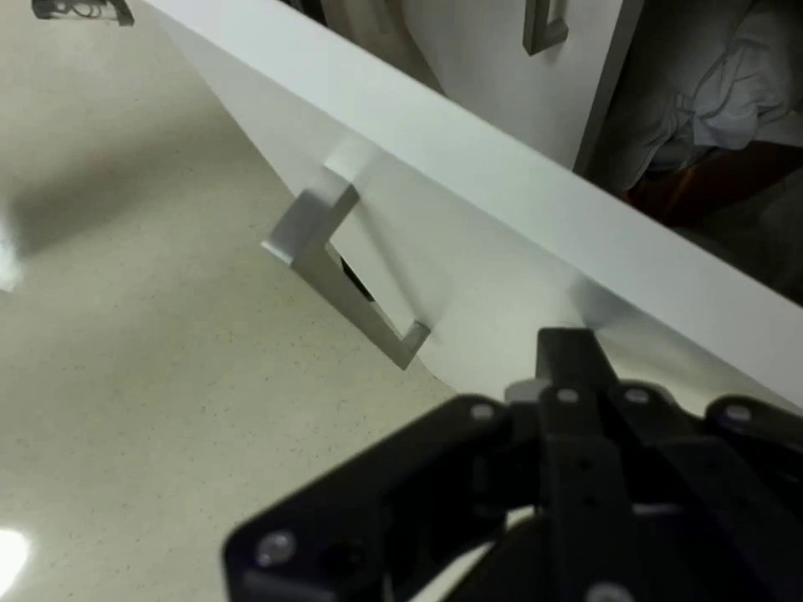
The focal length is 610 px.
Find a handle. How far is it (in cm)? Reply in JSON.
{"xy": [543, 32], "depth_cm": 45.3}
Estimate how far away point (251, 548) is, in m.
0.085
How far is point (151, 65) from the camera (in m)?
1.123
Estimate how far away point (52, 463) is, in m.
0.953
